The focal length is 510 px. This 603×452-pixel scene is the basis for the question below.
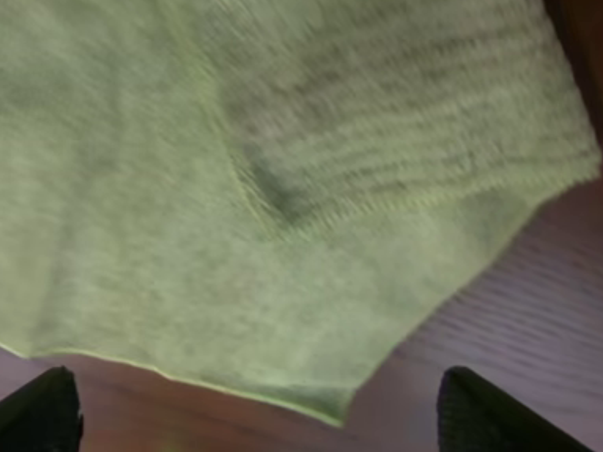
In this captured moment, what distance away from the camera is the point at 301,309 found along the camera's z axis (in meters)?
0.226

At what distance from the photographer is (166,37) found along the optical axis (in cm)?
14.8

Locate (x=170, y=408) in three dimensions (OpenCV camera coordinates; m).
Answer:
(-0.068, 0.095, 0.260)

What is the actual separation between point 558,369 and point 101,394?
232mm

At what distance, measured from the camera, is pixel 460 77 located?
0.556ft

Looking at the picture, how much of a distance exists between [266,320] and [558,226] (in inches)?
4.94

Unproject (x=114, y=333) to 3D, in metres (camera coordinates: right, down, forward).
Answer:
(-0.084, 0.048, 0.221)

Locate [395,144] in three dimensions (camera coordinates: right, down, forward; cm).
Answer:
(3.2, -2.8, 18.1)

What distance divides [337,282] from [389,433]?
0.126m

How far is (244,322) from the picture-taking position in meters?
0.226

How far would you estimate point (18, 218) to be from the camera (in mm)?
179

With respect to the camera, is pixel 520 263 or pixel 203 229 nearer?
pixel 203 229

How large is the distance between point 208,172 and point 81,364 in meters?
0.123

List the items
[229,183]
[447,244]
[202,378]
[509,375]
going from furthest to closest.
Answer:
[509,375], [202,378], [447,244], [229,183]

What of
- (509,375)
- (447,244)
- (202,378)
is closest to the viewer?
(447,244)

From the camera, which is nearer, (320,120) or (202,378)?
(320,120)

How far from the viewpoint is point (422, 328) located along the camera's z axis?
9.57 inches

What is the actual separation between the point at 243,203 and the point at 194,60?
5.6cm

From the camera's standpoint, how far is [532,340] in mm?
258

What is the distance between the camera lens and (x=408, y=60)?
0.163 m

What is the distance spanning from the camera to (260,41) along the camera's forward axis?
15.3cm

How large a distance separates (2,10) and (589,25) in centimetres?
17.6

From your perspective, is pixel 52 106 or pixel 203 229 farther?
pixel 203 229
